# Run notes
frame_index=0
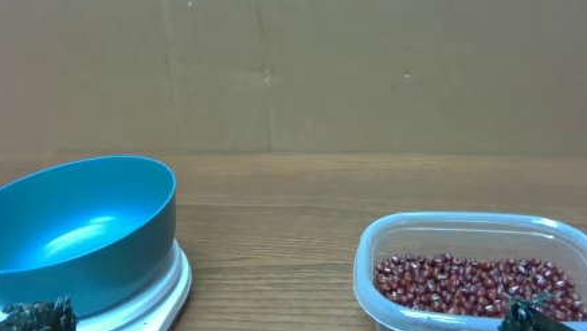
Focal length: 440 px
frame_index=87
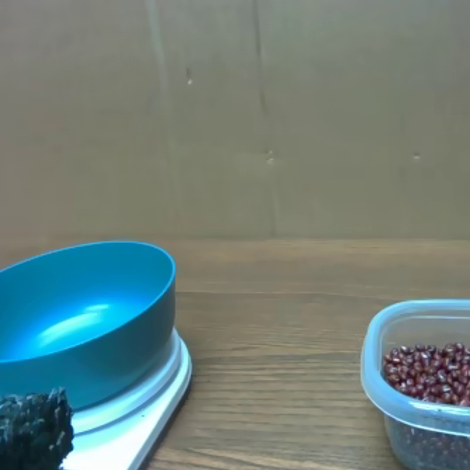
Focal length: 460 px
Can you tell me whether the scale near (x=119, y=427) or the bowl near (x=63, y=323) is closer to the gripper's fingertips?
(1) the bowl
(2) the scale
2
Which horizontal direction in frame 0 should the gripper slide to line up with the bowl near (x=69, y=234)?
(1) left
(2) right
1
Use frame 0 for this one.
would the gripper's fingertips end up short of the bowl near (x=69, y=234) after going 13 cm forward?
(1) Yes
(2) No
1
